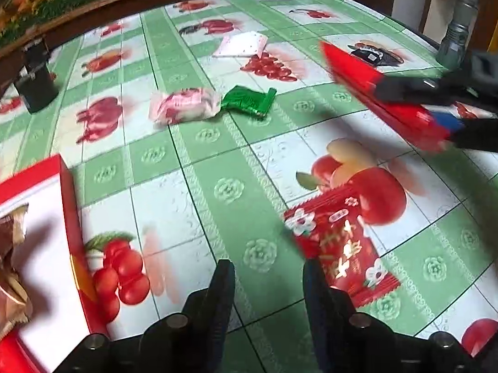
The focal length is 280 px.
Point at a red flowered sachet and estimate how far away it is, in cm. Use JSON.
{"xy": [339, 242], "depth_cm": 15.2}
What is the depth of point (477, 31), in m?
0.851
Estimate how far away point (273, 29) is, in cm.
41.5
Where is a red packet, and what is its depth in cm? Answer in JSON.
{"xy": [373, 96], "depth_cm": 16.0}
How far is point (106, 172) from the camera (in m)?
0.222
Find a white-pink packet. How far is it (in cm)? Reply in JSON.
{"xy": [240, 45], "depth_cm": 33.6}
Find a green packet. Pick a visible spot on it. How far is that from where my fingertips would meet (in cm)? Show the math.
Where the fingertips would meet: pixel (267, 267), depth ≈ 13.1 cm
Green packet: pixel (247, 100), depth ≈ 25.6 cm
Forward = object depth - fingertip depth = 25.6 - 13.1 = 12.5 cm
Right of the fingertips ≈ -1.8 cm
Down from the fingertips ≈ -12.3 cm
Straight-line distance = √(forward² + right² + down²) = √(12.5² + (-1.8)² + (-12.3)²) = 17.6 cm
